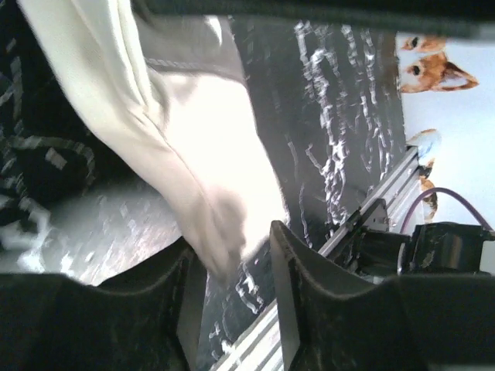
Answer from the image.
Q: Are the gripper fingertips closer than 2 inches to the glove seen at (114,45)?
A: No
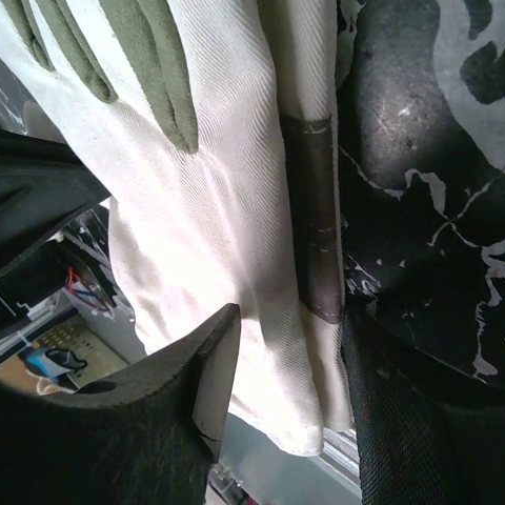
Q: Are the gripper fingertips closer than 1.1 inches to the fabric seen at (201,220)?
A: No
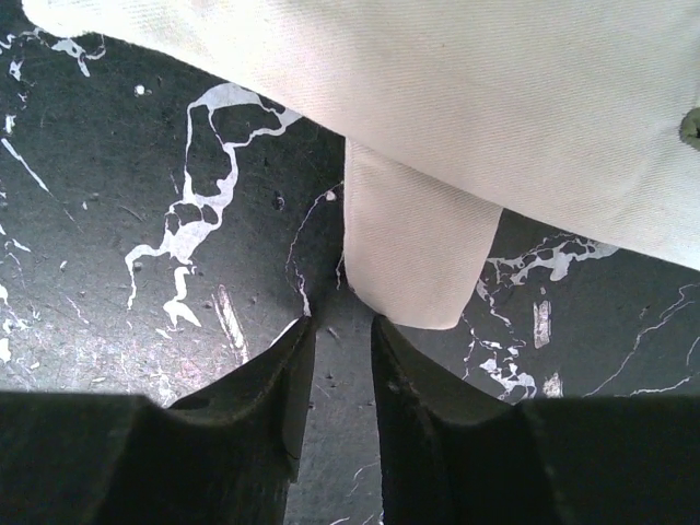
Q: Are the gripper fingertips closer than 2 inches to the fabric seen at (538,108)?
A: No
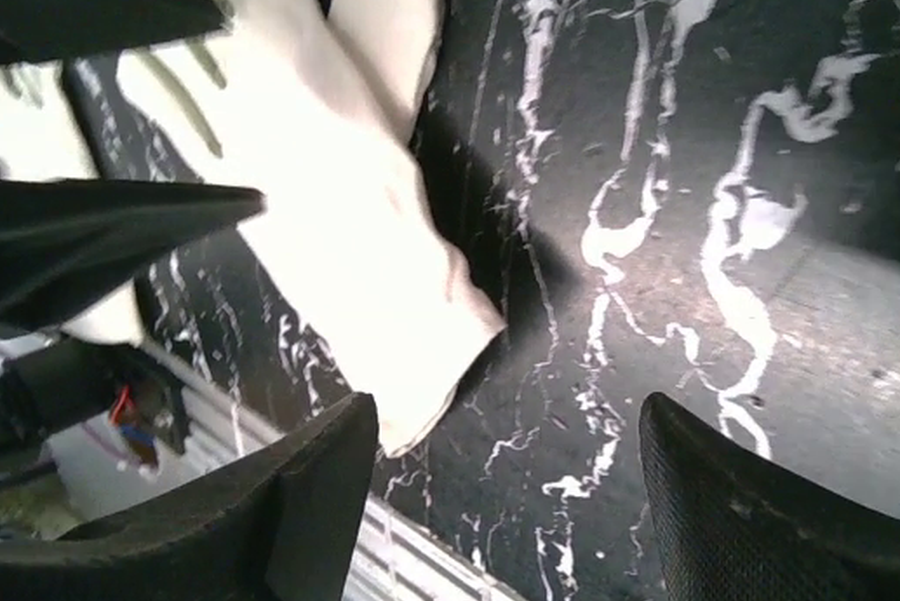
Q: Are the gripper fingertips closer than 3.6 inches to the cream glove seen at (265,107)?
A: No
